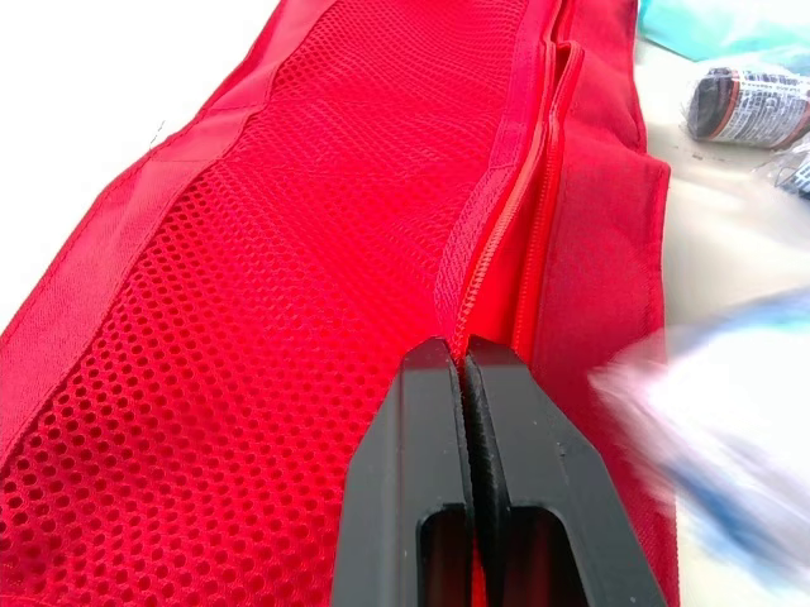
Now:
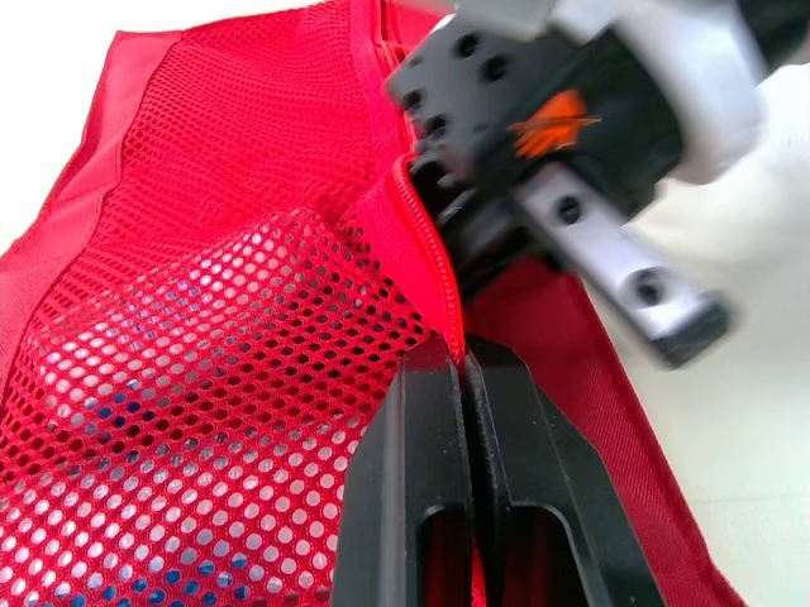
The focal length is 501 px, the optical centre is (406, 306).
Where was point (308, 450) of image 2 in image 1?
hidden
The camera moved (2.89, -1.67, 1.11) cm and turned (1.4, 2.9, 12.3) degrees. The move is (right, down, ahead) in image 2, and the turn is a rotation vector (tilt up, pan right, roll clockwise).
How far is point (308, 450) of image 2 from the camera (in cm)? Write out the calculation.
Same point in image 1: hidden, so can't triangulate
Estimated depth ≈ 11.0 cm
